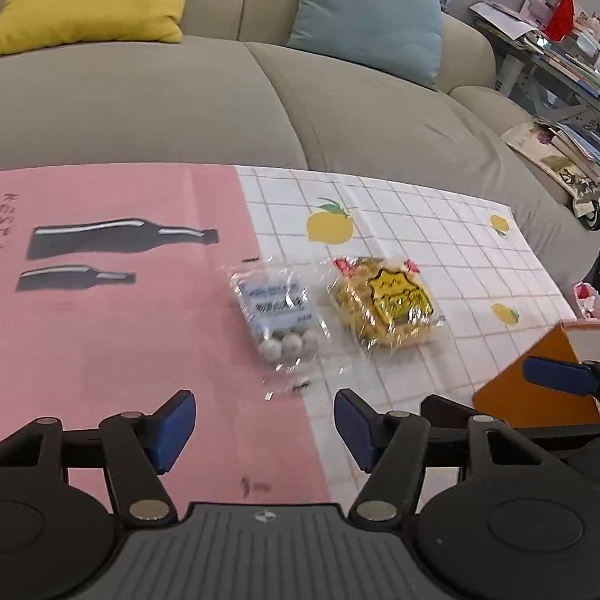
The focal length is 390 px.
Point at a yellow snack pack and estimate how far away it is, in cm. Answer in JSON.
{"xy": [381, 297], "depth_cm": 31.3}
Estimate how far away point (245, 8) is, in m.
0.820
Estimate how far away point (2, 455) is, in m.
0.070
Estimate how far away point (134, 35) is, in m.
0.617
